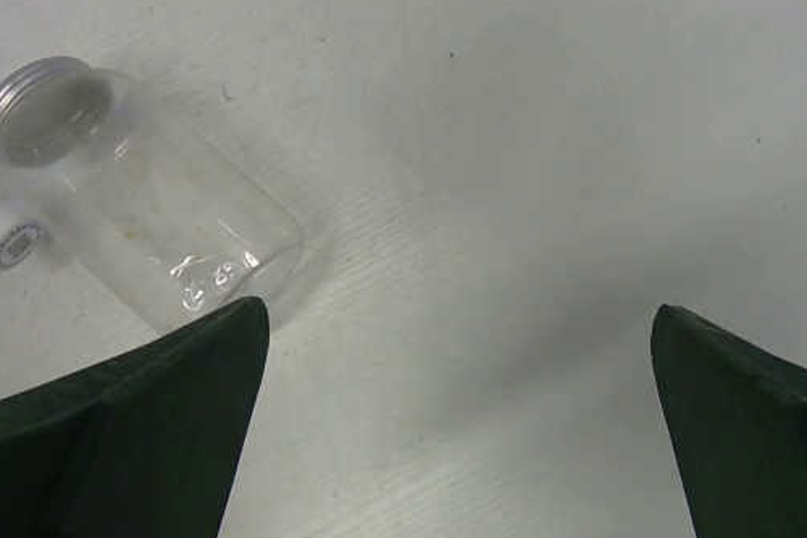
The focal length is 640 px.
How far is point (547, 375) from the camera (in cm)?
30.0
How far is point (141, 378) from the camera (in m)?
0.094
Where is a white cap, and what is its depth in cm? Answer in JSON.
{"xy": [0, 235], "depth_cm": 26.2}
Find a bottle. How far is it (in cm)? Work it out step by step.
Pixel: (183, 238)
Edges: (78, 259), (192, 131)
Size in the image = sqrt((192 - 78)**2 + (259 - 131)**2) = 171 px
True size ~ 8.0 cm
Distance from the camera = focal length * true size / size in the image = 640 * 8.0 / 171 = 29.9 cm
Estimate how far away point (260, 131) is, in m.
0.306
